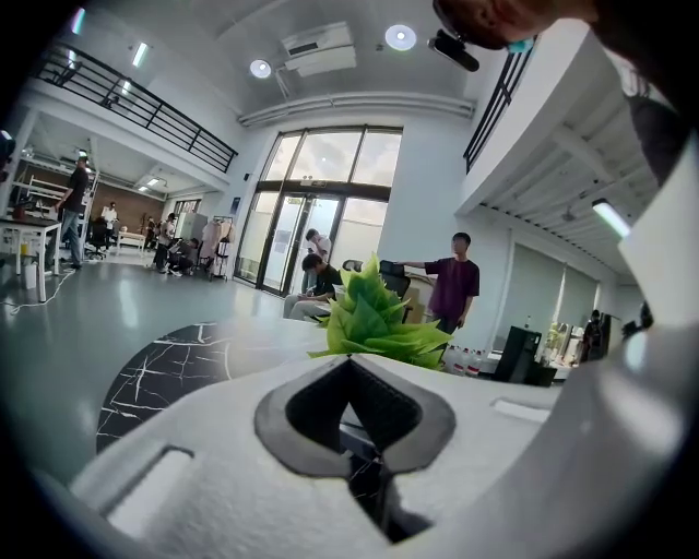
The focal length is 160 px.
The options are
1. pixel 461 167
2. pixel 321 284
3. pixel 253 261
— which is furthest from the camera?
pixel 253 261

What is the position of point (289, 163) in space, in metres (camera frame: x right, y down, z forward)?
(-1.551, -2.965, 3.636)

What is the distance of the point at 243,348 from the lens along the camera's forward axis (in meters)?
0.385

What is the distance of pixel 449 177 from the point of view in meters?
2.520

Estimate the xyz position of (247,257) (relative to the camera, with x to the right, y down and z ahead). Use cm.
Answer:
(-262.3, -52.0, 381.3)

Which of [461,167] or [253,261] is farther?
[253,261]

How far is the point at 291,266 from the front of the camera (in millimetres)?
3512

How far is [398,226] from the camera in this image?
2.743 m

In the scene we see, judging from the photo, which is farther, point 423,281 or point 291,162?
point 291,162

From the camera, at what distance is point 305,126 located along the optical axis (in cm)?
347.6

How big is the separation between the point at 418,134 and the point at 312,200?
8.911 feet

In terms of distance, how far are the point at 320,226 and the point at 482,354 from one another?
396.0 cm

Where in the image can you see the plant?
(376, 322)

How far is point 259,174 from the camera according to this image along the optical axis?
370.8 cm

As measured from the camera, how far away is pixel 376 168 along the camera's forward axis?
3.140m

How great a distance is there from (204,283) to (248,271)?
111.3cm

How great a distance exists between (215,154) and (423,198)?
5.459 meters

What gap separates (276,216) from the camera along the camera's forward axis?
362.9cm
